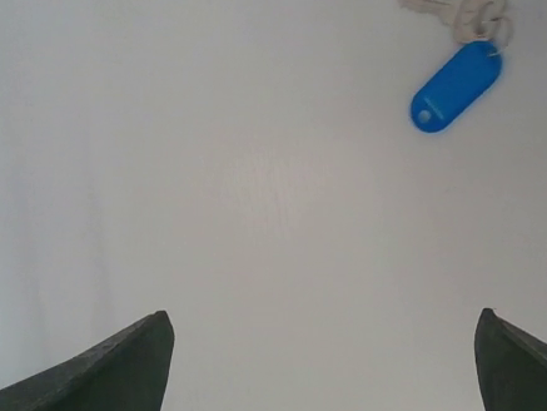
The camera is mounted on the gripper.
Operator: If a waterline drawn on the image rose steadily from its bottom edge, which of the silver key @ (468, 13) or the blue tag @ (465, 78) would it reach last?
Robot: the silver key
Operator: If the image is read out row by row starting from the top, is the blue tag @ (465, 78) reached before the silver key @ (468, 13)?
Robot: no
